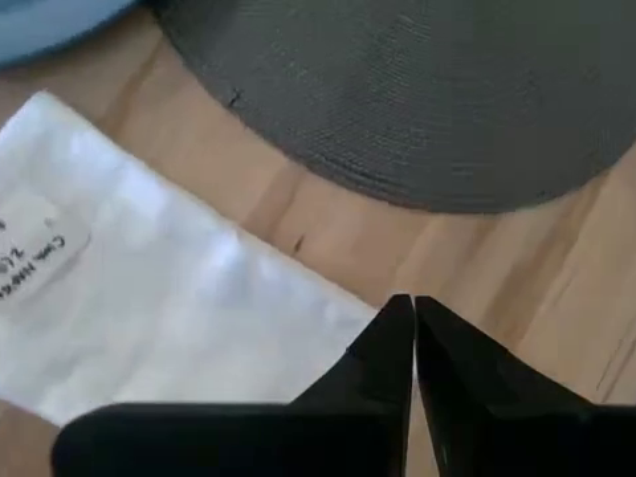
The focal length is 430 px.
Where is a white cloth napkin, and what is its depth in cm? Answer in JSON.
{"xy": [171, 313], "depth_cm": 22.1}
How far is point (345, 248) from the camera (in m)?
0.245
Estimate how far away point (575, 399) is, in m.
0.062
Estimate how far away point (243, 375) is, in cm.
22.8
